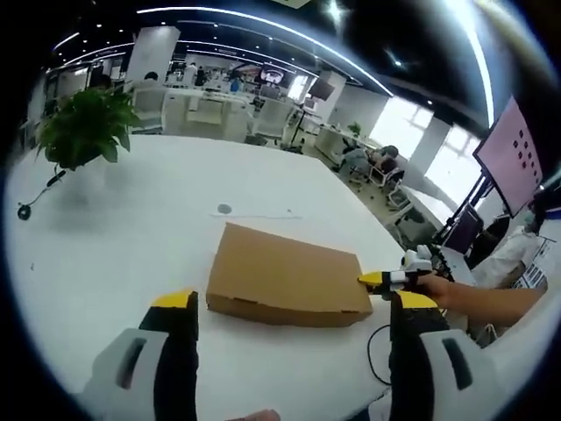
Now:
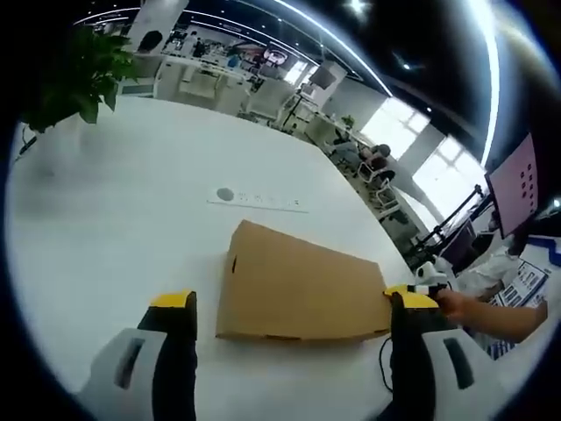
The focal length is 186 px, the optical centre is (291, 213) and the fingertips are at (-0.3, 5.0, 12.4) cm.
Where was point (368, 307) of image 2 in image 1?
[345, 291]
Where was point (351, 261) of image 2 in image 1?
[328, 253]
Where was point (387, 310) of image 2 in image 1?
[364, 294]
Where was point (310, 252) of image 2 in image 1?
[290, 247]
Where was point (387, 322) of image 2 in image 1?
[366, 305]
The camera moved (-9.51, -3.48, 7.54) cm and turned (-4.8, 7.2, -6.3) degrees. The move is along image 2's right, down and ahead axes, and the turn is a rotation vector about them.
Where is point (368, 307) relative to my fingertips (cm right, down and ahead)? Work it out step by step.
Match in image 1: (345, 291)
Lens distortion: too large to triangulate
Depth by eye: about 25.6 cm
Right of the camera: about 12.6 cm
Down from the camera: about 15.3 cm
Offset = (right, down, depth) - fingertips = (12.6, 15.3, 25.6) - (-0.3, 5.0, 12.4) = (12.9, 10.3, 13.2) cm
Is that point where the fingertips would close? no
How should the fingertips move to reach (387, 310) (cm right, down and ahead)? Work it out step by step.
Match in image 1: (364, 294)
Lens distortion: too large to triangulate
Depth by eye: about 27.0 cm
Right of the camera: about 17.4 cm
Down from the camera: about 17.6 cm
Offset = (right, down, depth) - fingertips = (17.4, 17.6, 27.0) - (-0.3, 5.0, 12.4) = (17.7, 12.6, 14.6) cm
Is that point where the fingertips would close? no
